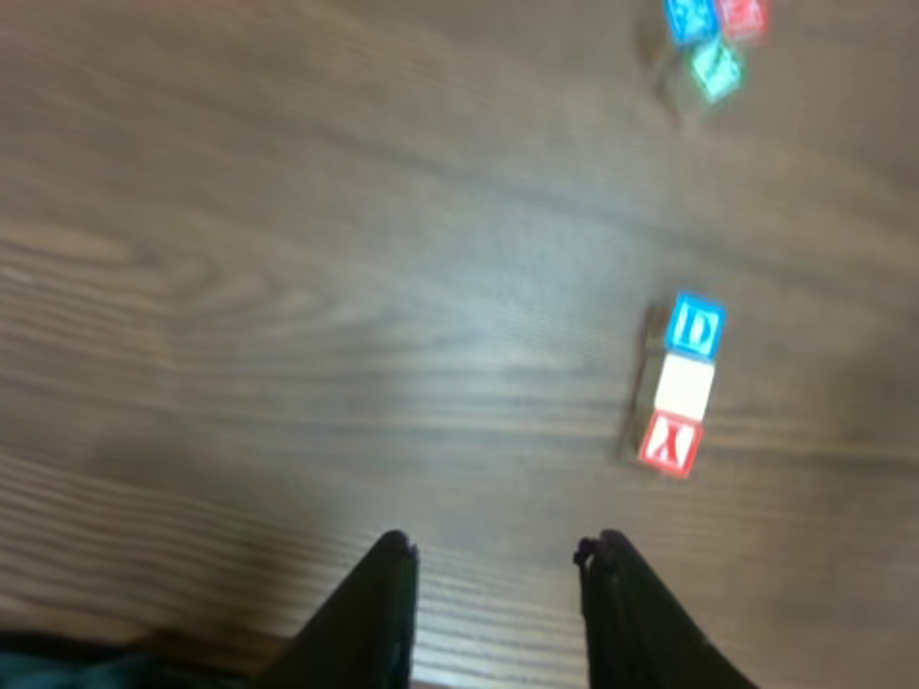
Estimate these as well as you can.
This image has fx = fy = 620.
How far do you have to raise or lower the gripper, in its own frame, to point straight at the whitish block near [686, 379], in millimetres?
down by 95 millimetres
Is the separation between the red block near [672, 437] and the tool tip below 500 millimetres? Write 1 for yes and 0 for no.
1
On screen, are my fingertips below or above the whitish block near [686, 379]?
below
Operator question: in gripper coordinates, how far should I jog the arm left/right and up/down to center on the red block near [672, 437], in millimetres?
right by 97 millimetres, then down by 122 millimetres
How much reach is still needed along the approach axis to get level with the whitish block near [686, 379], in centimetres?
around 22.8 centimetres
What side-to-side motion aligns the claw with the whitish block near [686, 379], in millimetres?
right by 105 millimetres
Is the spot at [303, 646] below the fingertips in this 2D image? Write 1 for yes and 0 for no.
1
